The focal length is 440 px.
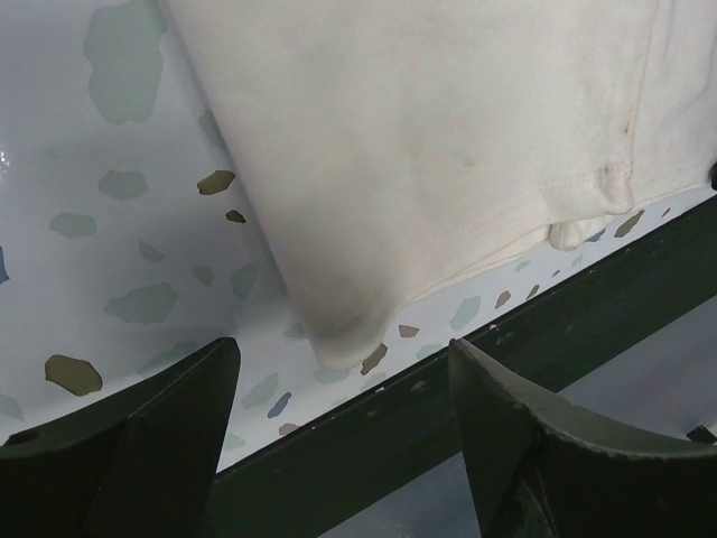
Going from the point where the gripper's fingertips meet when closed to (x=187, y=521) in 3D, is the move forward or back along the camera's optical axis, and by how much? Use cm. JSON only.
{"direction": "back", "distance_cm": 4.5}

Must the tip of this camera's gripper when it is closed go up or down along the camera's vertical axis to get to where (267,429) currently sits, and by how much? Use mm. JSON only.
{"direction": "down", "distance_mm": 47}

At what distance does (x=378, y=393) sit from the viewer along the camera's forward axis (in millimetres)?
215

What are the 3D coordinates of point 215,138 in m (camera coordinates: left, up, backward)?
(0.039, 0.035, -0.112)

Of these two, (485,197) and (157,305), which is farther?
(485,197)

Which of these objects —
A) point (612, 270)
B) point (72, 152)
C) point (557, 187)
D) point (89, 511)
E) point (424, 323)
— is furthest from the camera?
point (612, 270)

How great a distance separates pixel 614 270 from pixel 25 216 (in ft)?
0.872

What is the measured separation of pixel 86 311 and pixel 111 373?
28mm

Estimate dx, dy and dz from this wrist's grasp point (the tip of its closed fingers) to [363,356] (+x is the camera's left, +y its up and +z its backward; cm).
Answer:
(-0.7, -1.1, -3.6)

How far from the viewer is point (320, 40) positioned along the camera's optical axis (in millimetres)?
109

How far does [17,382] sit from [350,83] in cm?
13.1

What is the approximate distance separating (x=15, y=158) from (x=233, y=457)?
0.496 ft

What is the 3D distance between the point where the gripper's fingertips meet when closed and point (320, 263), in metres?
0.028

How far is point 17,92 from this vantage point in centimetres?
9.0

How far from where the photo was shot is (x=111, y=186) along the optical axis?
0.355 ft

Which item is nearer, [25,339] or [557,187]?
[25,339]

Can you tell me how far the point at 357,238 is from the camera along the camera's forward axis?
151 millimetres

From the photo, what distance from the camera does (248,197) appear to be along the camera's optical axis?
0.414 ft

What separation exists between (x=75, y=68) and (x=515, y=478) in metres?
0.123

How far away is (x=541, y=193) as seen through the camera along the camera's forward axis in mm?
174

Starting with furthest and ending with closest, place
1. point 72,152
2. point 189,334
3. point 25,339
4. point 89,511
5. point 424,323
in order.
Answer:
point 424,323 → point 189,334 → point 25,339 → point 72,152 → point 89,511

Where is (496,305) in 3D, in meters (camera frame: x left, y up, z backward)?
(-0.066, -0.016, -0.219)

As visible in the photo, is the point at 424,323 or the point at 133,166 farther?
the point at 424,323

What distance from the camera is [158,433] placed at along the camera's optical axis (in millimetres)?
89

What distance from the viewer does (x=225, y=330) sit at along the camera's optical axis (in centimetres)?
15.1

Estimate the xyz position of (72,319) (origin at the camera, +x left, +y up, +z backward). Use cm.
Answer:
(8.5, -1.4, -12.5)

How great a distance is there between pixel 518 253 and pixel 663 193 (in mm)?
85
